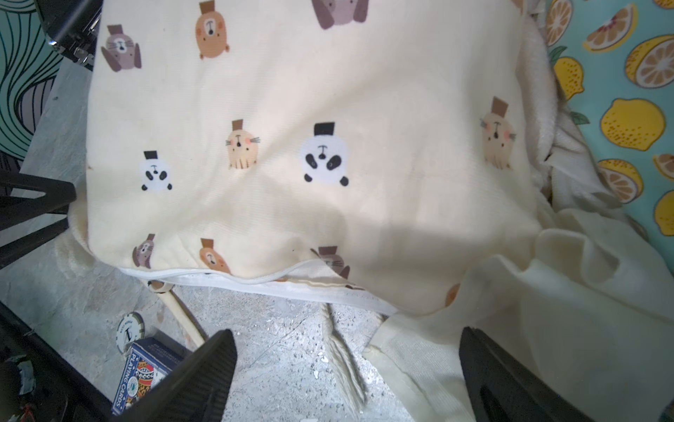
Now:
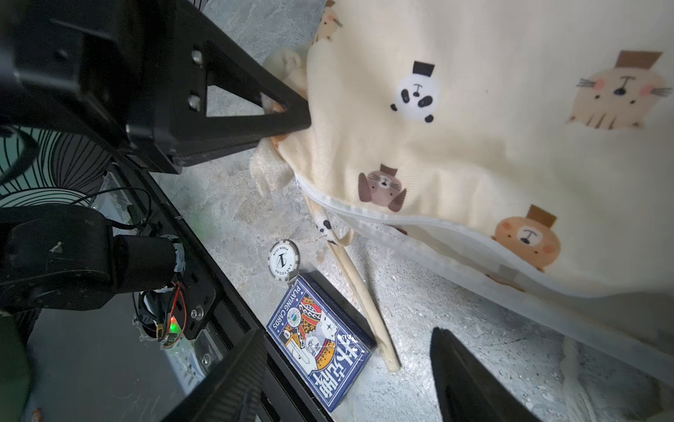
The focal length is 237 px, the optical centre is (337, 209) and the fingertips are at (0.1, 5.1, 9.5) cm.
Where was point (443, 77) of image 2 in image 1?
[165, 156]
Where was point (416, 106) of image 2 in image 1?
[159, 180]
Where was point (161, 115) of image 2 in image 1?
out of view
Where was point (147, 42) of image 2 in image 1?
out of view
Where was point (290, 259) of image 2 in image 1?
[135, 330]
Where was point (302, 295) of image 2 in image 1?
[137, 361]
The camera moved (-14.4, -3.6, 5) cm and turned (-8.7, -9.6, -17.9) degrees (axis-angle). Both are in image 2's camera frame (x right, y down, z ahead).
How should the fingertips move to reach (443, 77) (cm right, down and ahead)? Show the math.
In image 1: (165, 156)
Lens distortion: small
Without the rotation = (165, 156) rotated by (8.7, 9.6, 17.9) degrees = (239, 80)
Shift in x = 239 - 443 = -204 px
Pixels from centre = 239 - 337 = -98 px
Depth = (focal length × move right - pixels from centre × move ahead) / shift = (237 × (-14.4) - (-98) × 5) / (-204) = (-3412.8 - (-490)) / (-204) = -2922.8 / (-204) = 14.3 cm
Right of the camera ≈ 6.4 cm
Down from the camera ≈ -7.5 cm
Offset = (right, down, depth) - fingertips = (6.4, -7.5, 14.3) - (0.1, 5.1, 9.5) = (6.3, -12.6, 4.8) cm
Between the fingers? no
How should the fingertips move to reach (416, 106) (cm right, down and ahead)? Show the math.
In image 1: (159, 180)
Lens distortion: small
Without the rotation = (159, 180) rotated by (8.7, 9.6, 17.9) degrees = (229, 103)
Shift in x = 229 - 416 = -187 px
Pixels from centre = 229 - 337 = -108 px
Depth = (focal length × move right - pixels from centre × move ahead) / shift = (237 × (-14.4) - (-108) × 5) / (-187) = (-3412.8 - (-540)) / (-187) = -2872.8 / (-187) = 15.4 cm
Right of the camera ≈ 5.1 cm
Down from the camera ≈ -6.2 cm
Offset = (right, down, depth) - fingertips = (5.1, -6.2, 15.4) - (0.1, 5.1, 9.5) = (5.0, -11.3, 5.9) cm
Between the fingers? no
